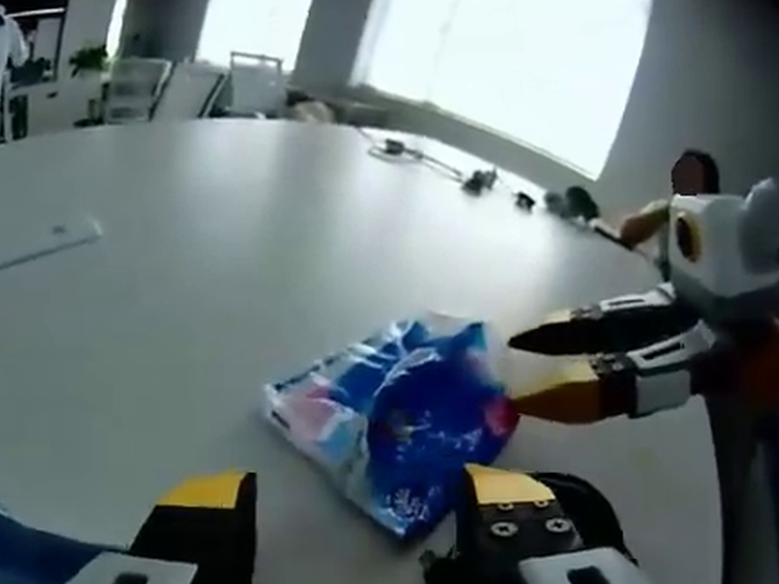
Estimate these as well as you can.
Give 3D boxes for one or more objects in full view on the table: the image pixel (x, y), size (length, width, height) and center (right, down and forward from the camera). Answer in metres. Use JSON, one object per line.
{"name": "blue plastic bag", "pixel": [395, 417], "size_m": [0.128, 0.103, 0.036], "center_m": [0.014, 0.057, 0.196]}

